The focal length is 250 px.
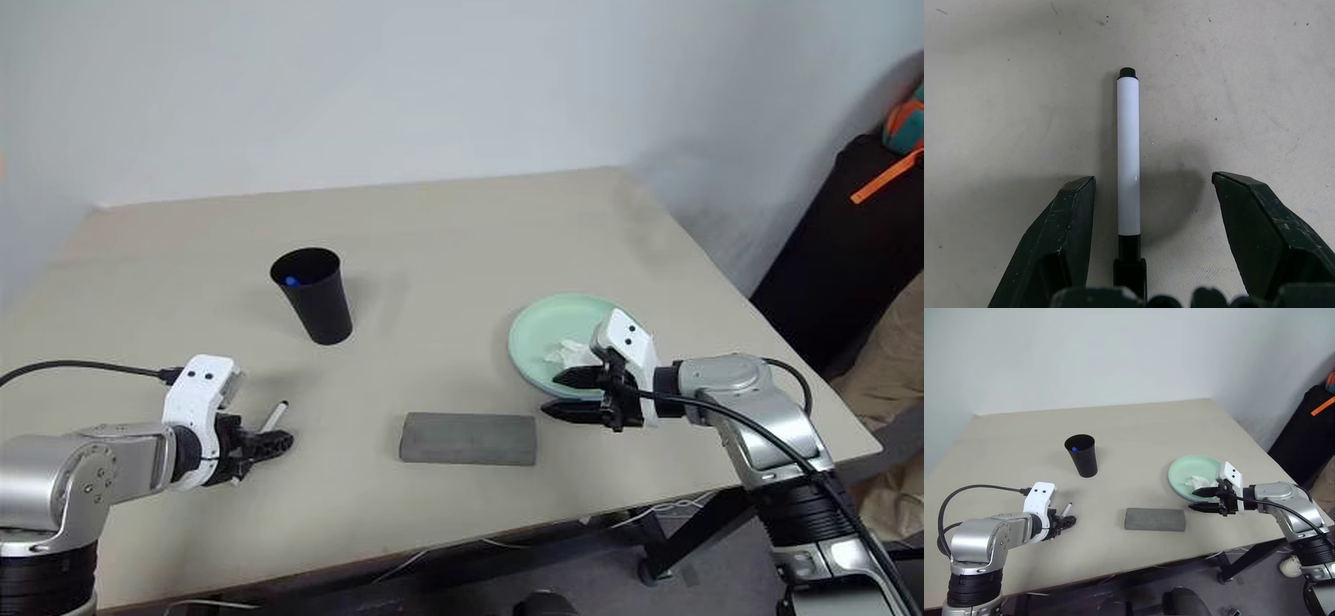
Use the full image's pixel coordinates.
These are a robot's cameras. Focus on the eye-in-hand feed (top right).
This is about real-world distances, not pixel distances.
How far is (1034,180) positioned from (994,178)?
17 mm

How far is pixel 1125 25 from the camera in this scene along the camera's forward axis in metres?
0.12

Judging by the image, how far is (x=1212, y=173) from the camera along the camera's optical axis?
0.10 metres

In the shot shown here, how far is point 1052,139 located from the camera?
4.32 inches

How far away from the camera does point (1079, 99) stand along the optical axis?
11.3cm

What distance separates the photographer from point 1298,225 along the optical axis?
0.07 meters

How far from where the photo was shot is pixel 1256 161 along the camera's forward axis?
0.11m

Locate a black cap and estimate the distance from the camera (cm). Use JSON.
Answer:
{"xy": [1130, 272], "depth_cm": 9.6}

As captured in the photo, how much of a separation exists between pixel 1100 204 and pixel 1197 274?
0.05 metres

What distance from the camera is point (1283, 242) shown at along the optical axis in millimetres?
62

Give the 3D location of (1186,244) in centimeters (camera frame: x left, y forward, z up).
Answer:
(-2.4, 10.4, -3.7)

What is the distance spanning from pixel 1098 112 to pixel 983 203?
0.06 m

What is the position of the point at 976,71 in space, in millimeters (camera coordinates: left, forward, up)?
(70, 115, 38)

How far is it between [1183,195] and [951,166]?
0.10 m

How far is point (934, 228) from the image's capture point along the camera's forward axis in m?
0.10
